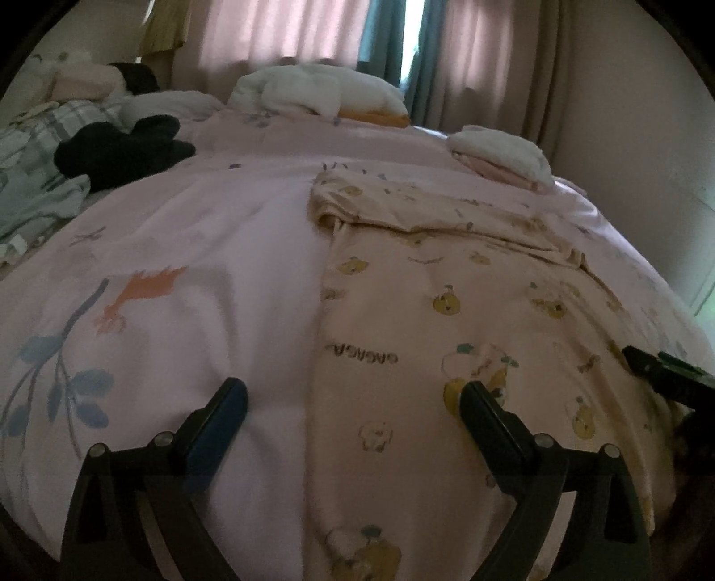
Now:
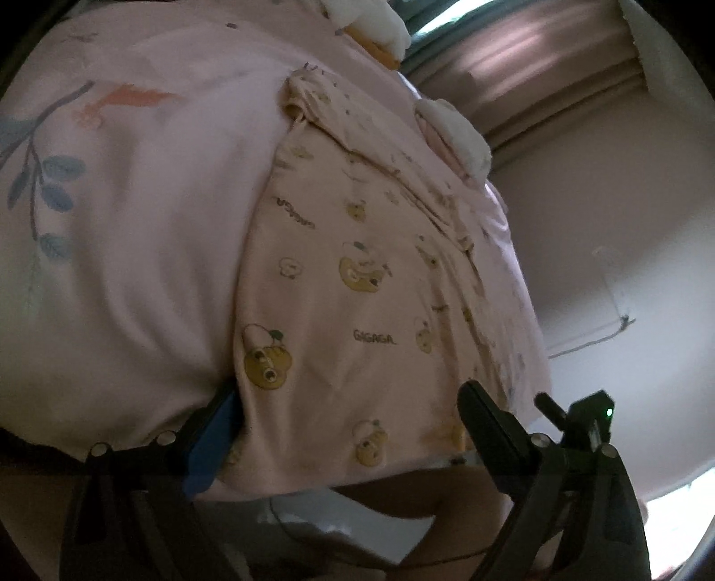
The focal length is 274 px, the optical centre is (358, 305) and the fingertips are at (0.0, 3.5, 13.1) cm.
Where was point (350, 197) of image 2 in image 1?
[430, 290]
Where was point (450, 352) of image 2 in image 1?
[617, 416]
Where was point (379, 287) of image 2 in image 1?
[505, 394]
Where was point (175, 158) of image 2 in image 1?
[208, 336]
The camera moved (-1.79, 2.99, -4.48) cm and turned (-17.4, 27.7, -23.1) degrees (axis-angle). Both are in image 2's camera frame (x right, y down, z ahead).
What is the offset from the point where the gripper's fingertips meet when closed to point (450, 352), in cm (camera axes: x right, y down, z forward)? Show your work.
Match in image 1: (617, 416)
Lens distortion: too large to triangulate
Depth by eye ≈ 23.6 cm
Right of the camera ≈ 8.4 cm
Down from the camera ≈ 4.3 cm
From the fingertips = (right, down, depth) − fingertips = (8.4, 4.3, 23.6) − (0.0, 3.5, 13.1) = (8.4, 0.8, 10.5) cm
Between the fingers? no
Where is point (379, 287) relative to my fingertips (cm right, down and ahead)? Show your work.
Match in image 1: (505, 394)
Lens distortion: too large to triangulate
Depth by eye ≈ 19.5 cm
Right of the camera = (x − centre x) × depth ÷ focal length = (379 − 358) × 19.5 ÷ 274 = 1.5 cm
Down from the camera = (y − centre y) × depth ÷ focal length = (287 − 305) × 19.5 ÷ 274 = -1.3 cm
From the fingertips = (right, down, depth) − fingertips = (1.5, -1.3, 19.5) − (0.0, 3.5, 13.1) = (1.5, -4.8, 6.4) cm
Between the fingers? no
